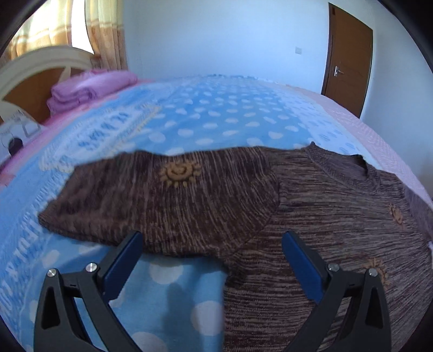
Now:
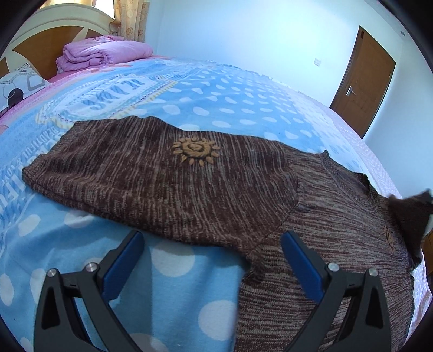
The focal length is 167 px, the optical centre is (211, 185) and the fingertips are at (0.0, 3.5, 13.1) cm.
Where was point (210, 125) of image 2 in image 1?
[194, 145]
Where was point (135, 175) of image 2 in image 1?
[130, 206]
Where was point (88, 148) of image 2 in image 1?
[89, 189]
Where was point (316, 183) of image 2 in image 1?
[302, 178]
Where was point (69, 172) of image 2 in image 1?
[77, 212]
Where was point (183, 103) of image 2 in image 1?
[167, 128]
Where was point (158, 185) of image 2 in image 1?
[148, 211]
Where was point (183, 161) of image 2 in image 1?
[169, 186]
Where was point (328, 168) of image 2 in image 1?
[316, 159]
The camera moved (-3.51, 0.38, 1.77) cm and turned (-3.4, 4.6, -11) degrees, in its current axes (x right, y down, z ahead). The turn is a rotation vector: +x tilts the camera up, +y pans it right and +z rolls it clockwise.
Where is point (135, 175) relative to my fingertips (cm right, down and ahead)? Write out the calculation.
In image 1: (130, 206)
Lens distortion: too large to triangulate
Depth by eye ≈ 14.3 cm
Right of the camera ≈ -7.0 cm
Down from the camera ≈ -0.9 cm
Offset = (right, down, depth) - fingertips = (-7.0, -0.9, 14.3) - (0.0, 3.5, 13.1) = (-7.0, -4.4, 1.2) cm
Is that point where the fingertips would close? no
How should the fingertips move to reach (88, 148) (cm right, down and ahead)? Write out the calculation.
In image 1: (89, 189)
Lens distortion: too large to triangulate
Depth by eye ≈ 14.4 cm
Right of the camera ≈ -13.6 cm
Down from the camera ≈ -4.0 cm
Offset = (right, down, depth) - fingertips = (-13.6, -4.0, 14.4) - (0.0, 3.5, 13.1) = (-13.6, -7.5, 1.3) cm
Is that point where the fingertips would close? no
